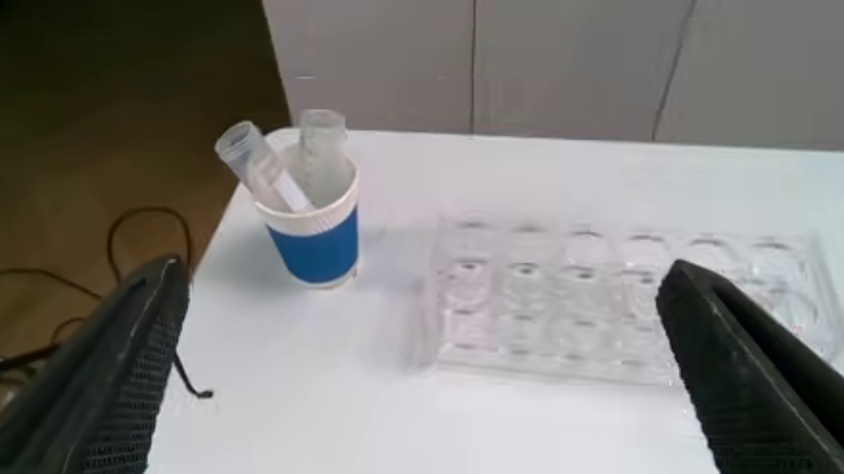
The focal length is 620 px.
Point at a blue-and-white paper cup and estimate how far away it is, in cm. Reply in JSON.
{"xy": [313, 235], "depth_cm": 43.1}
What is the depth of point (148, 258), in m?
1.621
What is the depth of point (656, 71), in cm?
124.5
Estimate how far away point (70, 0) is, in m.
2.576
